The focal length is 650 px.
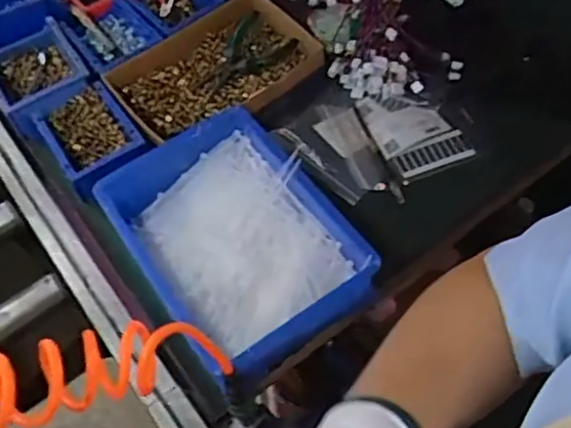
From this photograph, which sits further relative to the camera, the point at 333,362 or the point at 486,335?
the point at 333,362

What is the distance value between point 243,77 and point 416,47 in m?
0.253

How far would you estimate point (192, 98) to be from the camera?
0.914m

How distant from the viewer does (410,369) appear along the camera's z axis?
375 mm

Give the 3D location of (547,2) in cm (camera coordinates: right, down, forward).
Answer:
(43.7, -35.3, 105.8)

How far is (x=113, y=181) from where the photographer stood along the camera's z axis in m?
0.774

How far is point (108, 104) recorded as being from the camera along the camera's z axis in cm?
86.7

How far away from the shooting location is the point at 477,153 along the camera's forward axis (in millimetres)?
855

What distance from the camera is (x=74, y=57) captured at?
90.8 cm

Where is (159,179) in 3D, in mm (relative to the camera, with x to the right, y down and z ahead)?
(-154, -42, 801)

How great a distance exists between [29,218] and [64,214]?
48 millimetres

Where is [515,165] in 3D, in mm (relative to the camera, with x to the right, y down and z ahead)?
(307, -65, 852)

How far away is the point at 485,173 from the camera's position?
0.842 metres

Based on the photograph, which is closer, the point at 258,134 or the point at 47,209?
the point at 258,134

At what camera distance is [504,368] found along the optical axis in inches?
14.70

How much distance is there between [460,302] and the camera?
390 mm

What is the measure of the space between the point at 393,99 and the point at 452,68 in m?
0.105

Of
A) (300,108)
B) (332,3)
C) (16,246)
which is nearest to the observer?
(300,108)

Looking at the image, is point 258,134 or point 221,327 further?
point 258,134

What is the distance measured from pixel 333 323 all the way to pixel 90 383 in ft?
0.946

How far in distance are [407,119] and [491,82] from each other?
0.152 metres

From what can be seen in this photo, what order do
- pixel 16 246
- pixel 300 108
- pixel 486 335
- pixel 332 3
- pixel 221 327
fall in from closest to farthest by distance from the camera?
pixel 486 335 → pixel 221 327 → pixel 300 108 → pixel 332 3 → pixel 16 246

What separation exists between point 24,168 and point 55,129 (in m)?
0.101
